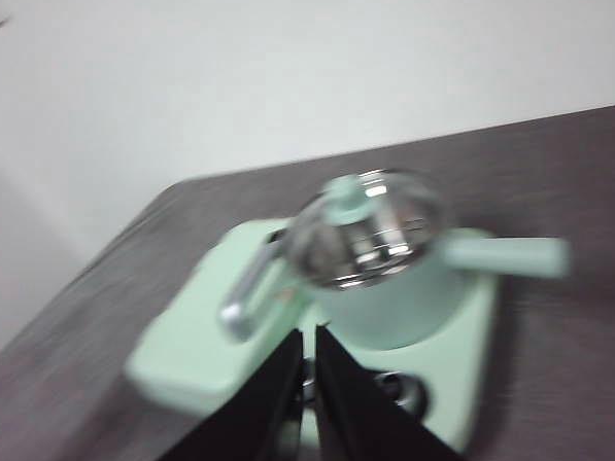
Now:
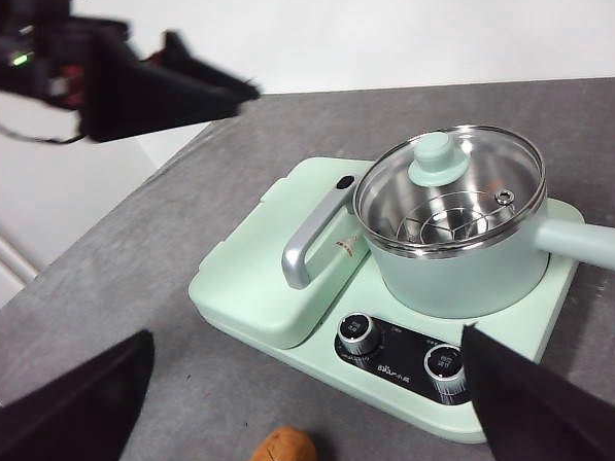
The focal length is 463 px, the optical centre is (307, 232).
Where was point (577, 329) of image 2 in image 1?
[508, 342]
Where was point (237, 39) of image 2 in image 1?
[164, 128]
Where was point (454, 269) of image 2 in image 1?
[382, 294]
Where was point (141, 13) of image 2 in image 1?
[67, 114]
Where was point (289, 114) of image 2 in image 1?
[222, 191]
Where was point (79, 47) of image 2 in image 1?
moved
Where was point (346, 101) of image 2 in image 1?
[274, 173]
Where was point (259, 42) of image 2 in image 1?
[185, 129]
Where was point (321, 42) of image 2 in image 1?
[245, 123]
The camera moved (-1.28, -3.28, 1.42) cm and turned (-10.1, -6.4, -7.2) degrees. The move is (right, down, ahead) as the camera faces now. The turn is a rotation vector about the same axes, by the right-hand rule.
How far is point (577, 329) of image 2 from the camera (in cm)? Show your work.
Match in image 1: (508, 342)
Lens distortion: small
Without the rotation = (508, 342) rotated by (10.1, 6.4, 7.2) degrees = (554, 290)
Shift in y = 290 - 329 = -39 px
Pixels from centre = 290 - 232 = 58 px
Depth = (focal length * move down - pixels from centre * move ahead) / shift = (463 * (-3.28) - 58 * 1.42) / (-39) = (-1518.64 - 82.36) / (-39) = -1601 / (-39) = 41.1 cm
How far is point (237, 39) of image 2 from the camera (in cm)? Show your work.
Match in image 1: (164, 128)
Lens distortion: small
Without the rotation = (164, 128) rotated by (10.1, 6.4, 7.2) degrees = (232, 27)
Shift in y = 27 - 39 = -12 px
Pixels from centre = 27 - 232 = -205 px
Depth = (focal length * move down - pixels from centre * move ahead) / shift = (463 * (-3.28) - (-205) * 1.42) / (-12) = (-1518.64 - (-291.1)) / (-12) = -1227.54 / (-12) = 102.3 cm
